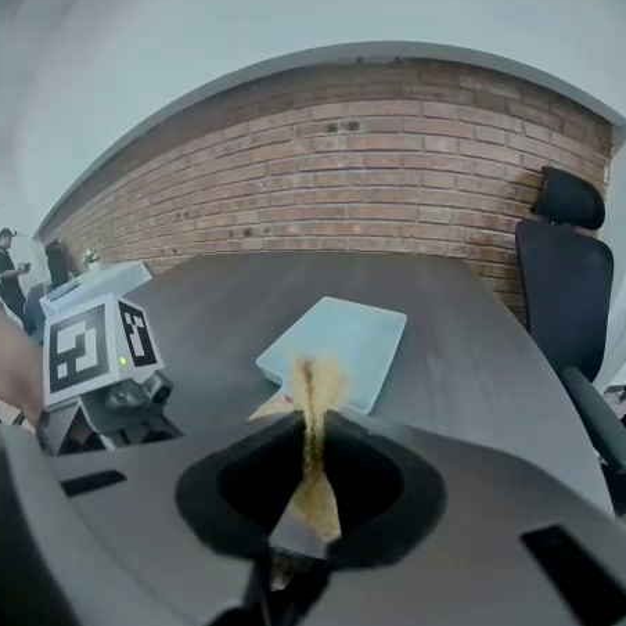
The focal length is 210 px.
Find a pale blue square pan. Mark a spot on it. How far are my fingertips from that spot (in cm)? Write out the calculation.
Where the fingertips would meet: at (300, 407), depth ≈ 10.7 cm
Pale blue square pan: at (360, 335), depth ≈ 34.9 cm
Forward = object depth - fingertip depth = 34.9 - 10.7 = 24.2 cm
Right of the fingertips ≈ 8.8 cm
Down from the fingertips ≈ -0.7 cm
Straight-line distance = sqrt(forward^2 + right^2 + down^2) = sqrt(24.2^2 + 8.8^2 + (-0.7)^2) = 25.8 cm
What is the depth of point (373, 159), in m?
0.590
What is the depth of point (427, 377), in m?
0.269
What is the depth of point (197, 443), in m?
0.064
